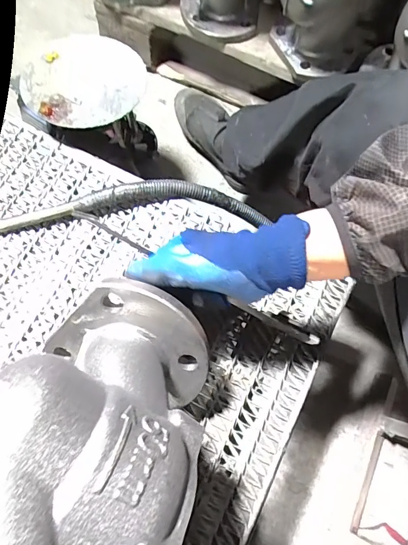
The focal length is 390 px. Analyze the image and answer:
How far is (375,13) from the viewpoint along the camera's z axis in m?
0.638

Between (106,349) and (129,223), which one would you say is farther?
(129,223)

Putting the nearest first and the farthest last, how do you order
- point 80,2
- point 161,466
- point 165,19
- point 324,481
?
1. point 161,466
2. point 324,481
3. point 165,19
4. point 80,2

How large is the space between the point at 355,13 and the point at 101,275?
0.582m

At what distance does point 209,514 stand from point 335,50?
763 millimetres

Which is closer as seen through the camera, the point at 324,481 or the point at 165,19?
the point at 324,481

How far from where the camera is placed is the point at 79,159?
536mm

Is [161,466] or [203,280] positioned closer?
[161,466]

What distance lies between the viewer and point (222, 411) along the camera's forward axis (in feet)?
1.417

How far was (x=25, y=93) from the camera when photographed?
0.521m

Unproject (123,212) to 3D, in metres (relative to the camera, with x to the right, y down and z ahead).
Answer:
(-0.106, -0.079, 0.514)

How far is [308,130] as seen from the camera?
0.444 metres

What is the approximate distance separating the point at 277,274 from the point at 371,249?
71 mm

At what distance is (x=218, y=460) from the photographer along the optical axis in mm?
412

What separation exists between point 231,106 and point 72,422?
2.515ft

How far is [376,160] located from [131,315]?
0.766ft

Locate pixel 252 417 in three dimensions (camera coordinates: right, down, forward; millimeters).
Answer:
(54, 159, 429)

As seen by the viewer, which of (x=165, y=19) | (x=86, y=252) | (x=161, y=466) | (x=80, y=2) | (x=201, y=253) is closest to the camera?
(x=161, y=466)

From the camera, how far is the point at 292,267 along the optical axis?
0.306 m

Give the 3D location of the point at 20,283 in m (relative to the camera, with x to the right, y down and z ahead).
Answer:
(-0.223, 0.013, 0.476)

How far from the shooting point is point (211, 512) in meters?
0.393

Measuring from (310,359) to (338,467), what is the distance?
257 millimetres

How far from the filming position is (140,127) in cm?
70.4
